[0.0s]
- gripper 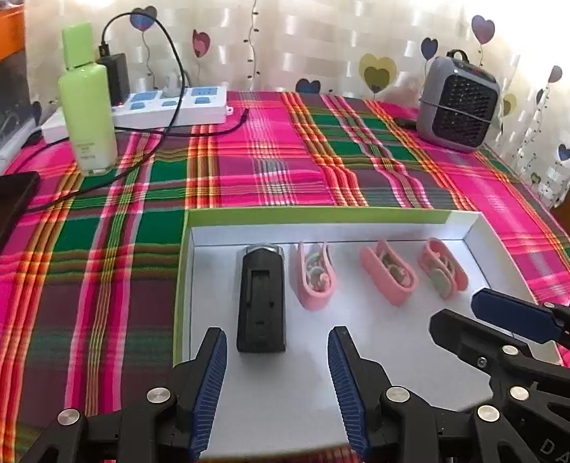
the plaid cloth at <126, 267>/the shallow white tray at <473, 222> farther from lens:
The shallow white tray
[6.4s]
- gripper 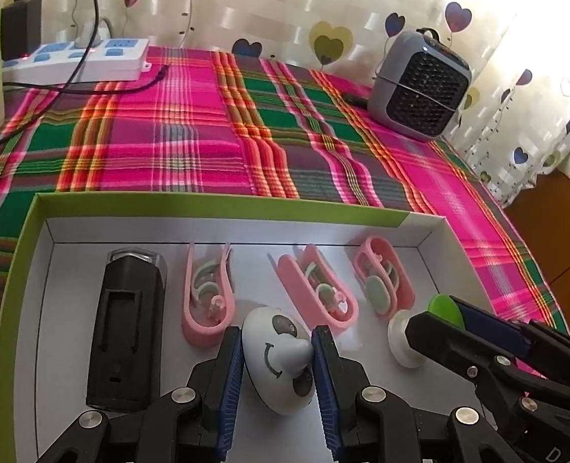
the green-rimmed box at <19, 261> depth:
0.087 metres
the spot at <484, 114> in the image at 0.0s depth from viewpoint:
0.354 metres
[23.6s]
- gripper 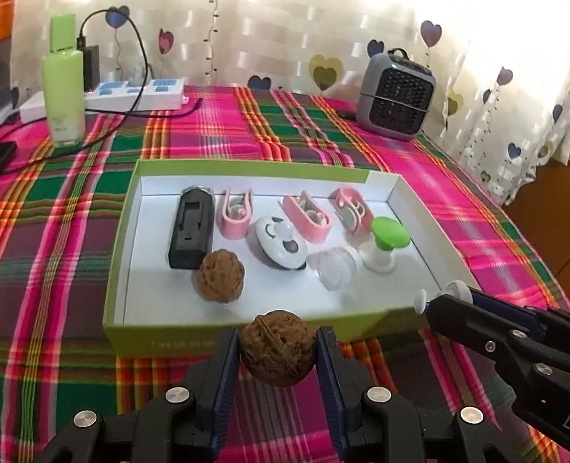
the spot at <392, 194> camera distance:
0.299 metres
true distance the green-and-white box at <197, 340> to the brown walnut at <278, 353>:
0.056 metres
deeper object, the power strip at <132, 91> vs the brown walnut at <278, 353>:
The power strip
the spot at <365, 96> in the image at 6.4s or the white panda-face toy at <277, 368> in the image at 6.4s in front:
The white panda-face toy at <277, 368> in the image at 6.4s
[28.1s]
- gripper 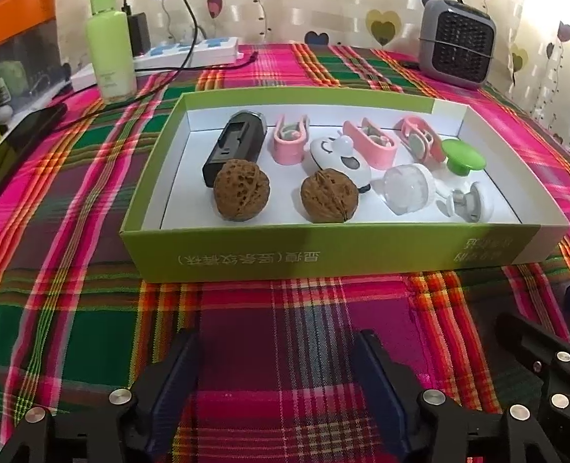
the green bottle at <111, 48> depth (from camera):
0.254 metres
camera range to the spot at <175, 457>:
0.086 metres
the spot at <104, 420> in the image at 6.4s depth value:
0.059 metres
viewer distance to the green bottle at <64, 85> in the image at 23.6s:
0.237 metres
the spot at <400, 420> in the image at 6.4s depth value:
0.063 metres
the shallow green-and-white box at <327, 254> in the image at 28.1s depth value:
0.130 metres
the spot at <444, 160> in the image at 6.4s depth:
0.375 metres
